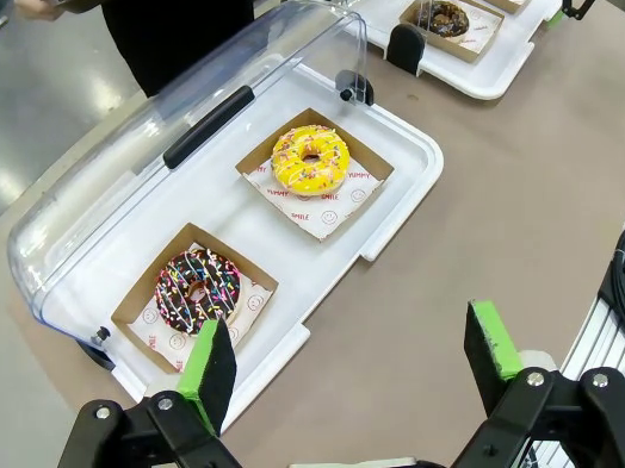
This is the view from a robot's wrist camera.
1. Using pixel coordinates with the origin at the top-left corner, does the yellow donut at (317, 176) have a larger x value than the sprinkled donut at (198, 284)?
[A] no
[B] yes
B
2. In the picture, is moving to the sprinkled donut at (198, 284) from the centre a move towards or away from the left edge?
[A] towards
[B] away from
A
3. If the photo is cropped starting at the lower edge, would the sprinkled donut at (198, 284) be removed before the yellow donut at (317, 176)?
[A] yes
[B] no
A
4. With pixel x increasing to the right, is the image centre's x minus the brown cardboard box at (450, 44)'s x-coordinate negative or positive?
[A] negative
[B] positive
A
